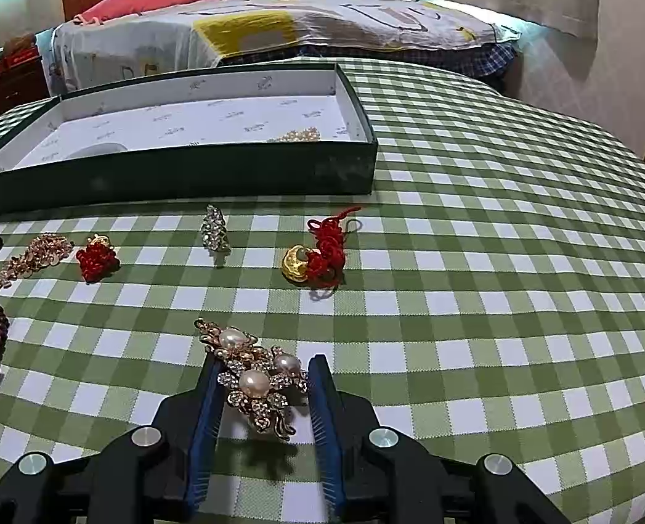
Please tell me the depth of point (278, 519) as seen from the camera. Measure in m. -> ~0.094 metres.
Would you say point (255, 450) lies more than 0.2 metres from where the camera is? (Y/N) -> N.
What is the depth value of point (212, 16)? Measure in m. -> ~0.604 metres.
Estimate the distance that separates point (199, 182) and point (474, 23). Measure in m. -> ~1.469 metres.
